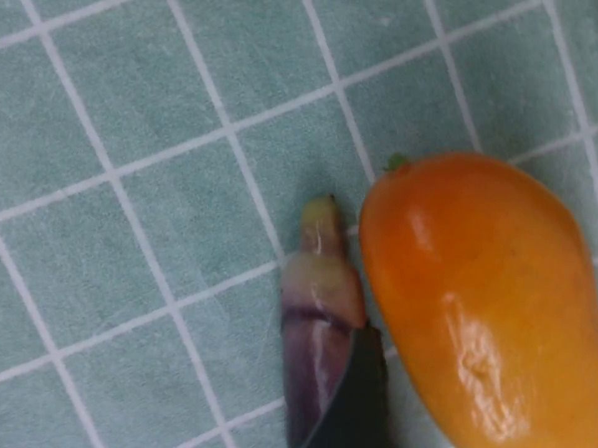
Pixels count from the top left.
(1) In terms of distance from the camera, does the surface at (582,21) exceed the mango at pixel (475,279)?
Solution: Yes.
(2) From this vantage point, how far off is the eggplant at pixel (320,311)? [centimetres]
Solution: Depth: 16.9 cm.
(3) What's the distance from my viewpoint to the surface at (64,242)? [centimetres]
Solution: About 17.9 cm.
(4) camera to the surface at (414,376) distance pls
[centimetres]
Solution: Around 16.5 cm.
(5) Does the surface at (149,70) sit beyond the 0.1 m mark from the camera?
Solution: Yes.
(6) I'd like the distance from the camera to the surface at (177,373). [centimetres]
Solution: It's roughly 19.0 cm from the lens.
